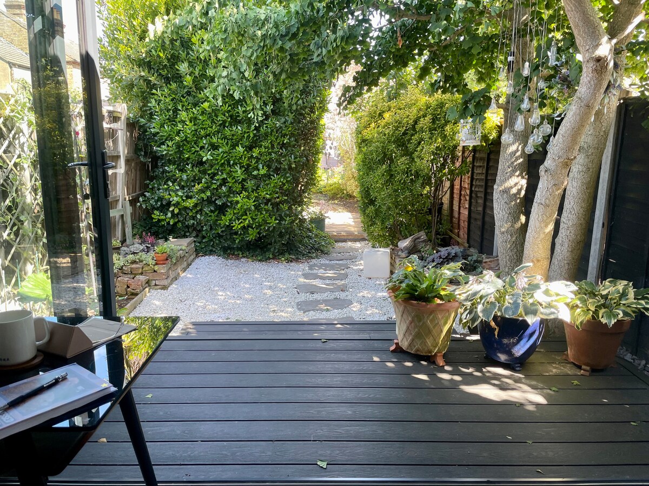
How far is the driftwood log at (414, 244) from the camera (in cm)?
557.4
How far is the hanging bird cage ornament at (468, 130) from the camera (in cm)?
463.3
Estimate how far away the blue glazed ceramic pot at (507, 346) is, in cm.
257.4
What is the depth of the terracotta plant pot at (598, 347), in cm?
252.3
